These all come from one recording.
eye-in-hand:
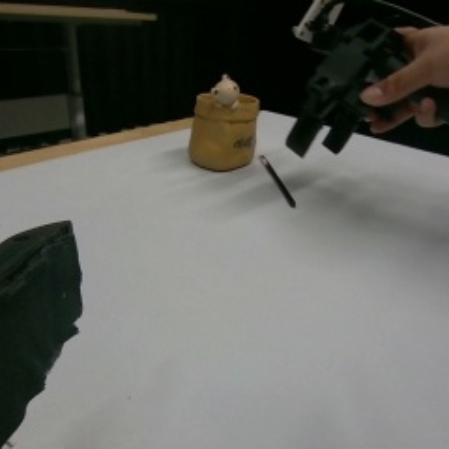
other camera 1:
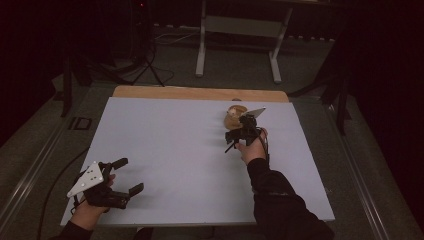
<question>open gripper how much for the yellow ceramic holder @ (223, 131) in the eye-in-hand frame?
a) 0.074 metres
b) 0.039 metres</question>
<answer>a) 0.074 metres</answer>
